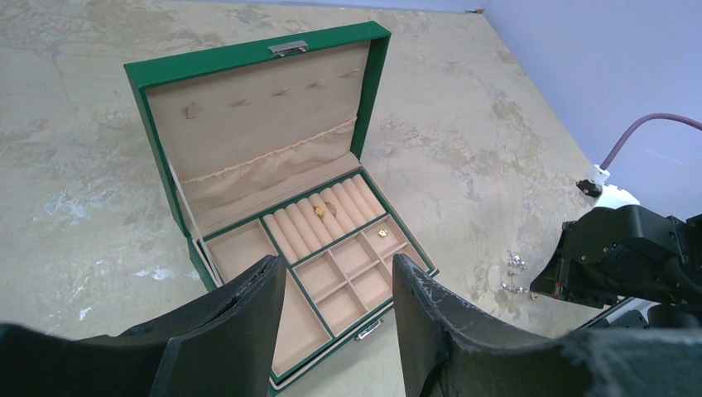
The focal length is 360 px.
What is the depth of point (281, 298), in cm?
13.8
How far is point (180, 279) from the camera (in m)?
0.381
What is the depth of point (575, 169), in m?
0.719
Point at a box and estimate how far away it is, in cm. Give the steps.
Position in the image: (257, 107)
Edge pixels: (255, 42), (320, 362)
Apparent size = sqrt((320 - 255)^2 + (362 - 42)^2) = 327 px
Actual size ≈ 28.6 cm
Depth = focal length * actual size / apparent size = 360 * 28.6 / 327 = 31.5 cm
